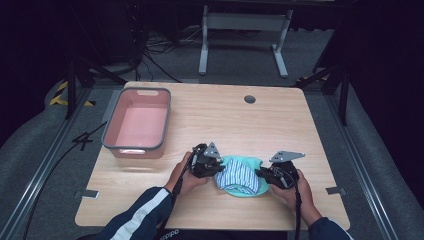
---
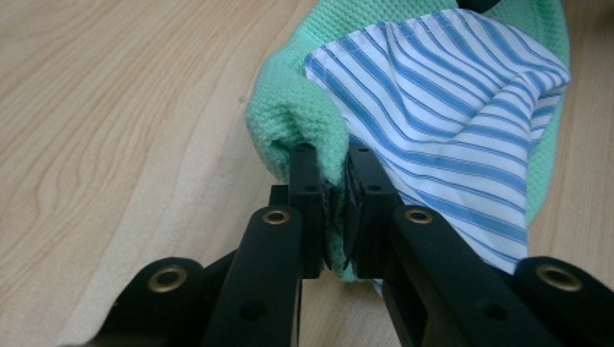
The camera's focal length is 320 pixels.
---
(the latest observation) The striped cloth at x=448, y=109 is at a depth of 0.127 meters.
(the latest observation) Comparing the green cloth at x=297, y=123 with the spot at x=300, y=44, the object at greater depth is the spot at x=300, y=44.
